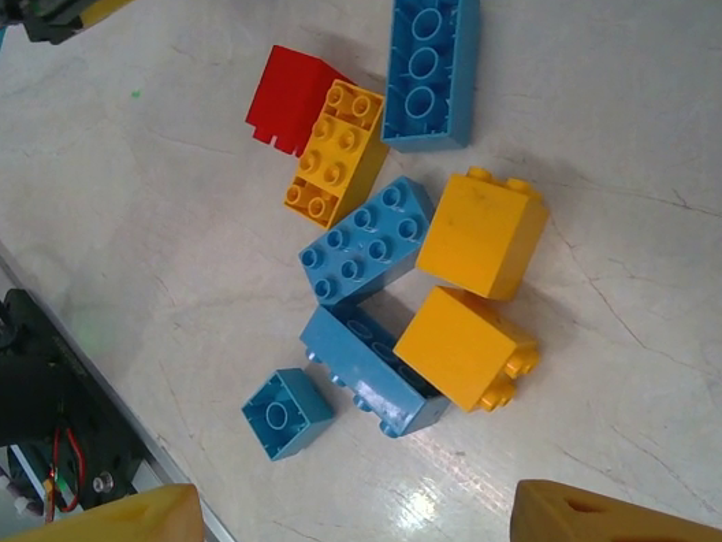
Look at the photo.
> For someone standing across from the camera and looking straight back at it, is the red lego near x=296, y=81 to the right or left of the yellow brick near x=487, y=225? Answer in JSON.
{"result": "right"}
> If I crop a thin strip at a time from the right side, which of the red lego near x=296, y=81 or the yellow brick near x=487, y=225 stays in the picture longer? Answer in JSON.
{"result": "the red lego"}
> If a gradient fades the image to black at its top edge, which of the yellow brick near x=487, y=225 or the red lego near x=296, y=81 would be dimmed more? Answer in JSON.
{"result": "the red lego"}
